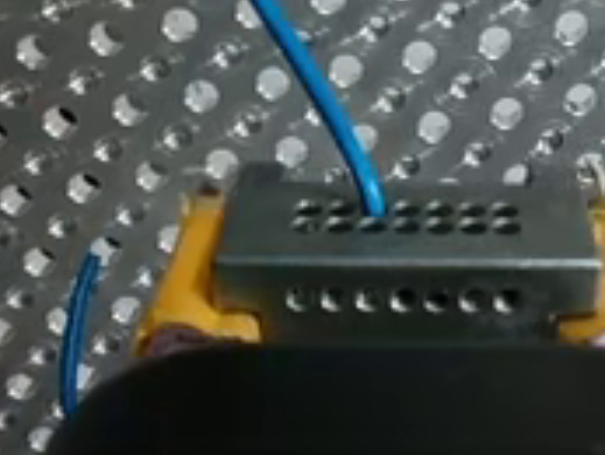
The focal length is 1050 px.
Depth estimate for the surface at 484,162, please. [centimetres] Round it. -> 31 centimetres.
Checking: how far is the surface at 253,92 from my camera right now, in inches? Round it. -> 12 inches.
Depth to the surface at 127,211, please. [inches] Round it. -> 12 inches.
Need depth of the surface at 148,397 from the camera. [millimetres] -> 88 millimetres.
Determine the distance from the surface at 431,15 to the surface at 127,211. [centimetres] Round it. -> 11 centimetres.
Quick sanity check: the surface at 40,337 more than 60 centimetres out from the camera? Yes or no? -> No.
